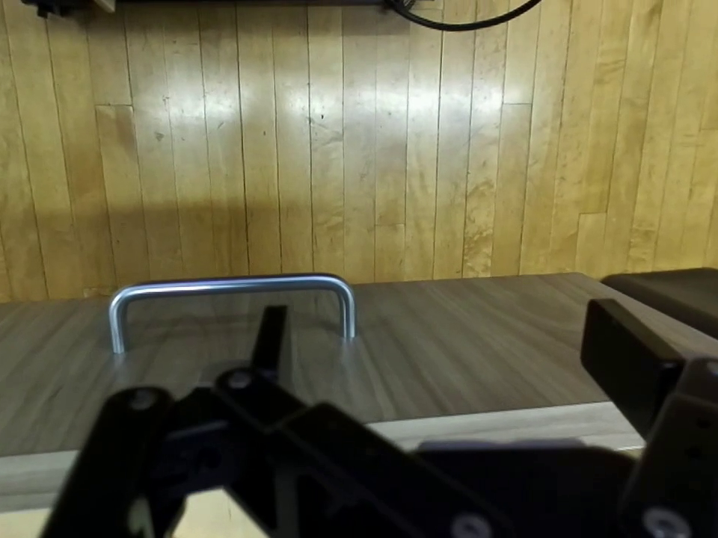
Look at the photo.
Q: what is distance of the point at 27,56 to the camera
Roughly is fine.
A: The camera sees the point at 27,56 at a depth of 826mm.
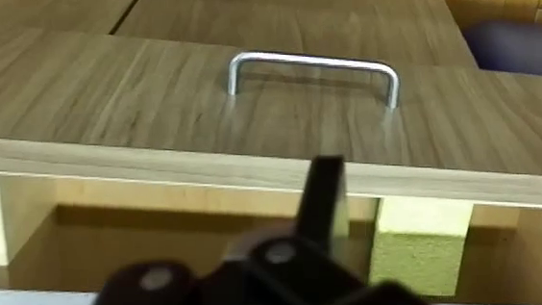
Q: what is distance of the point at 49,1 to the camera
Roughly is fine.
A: The camera sees the point at 49,1 at a depth of 917mm.
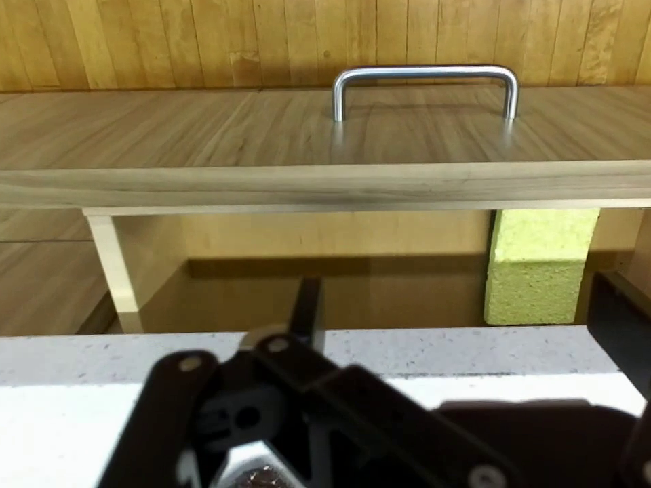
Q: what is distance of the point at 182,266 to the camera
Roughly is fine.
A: The camera sees the point at 182,266 at a depth of 375mm.
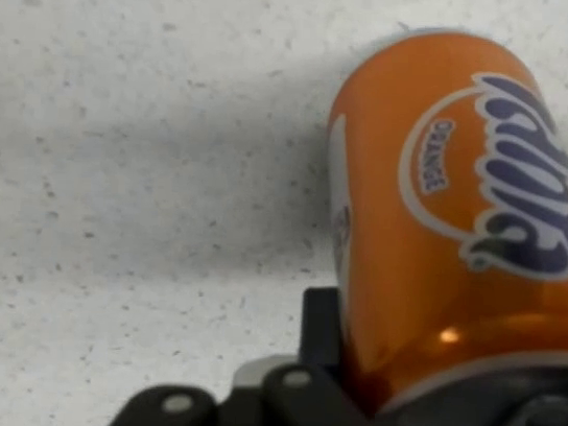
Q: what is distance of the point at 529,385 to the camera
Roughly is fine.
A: The camera sees the point at 529,385 at a depth of 122mm.
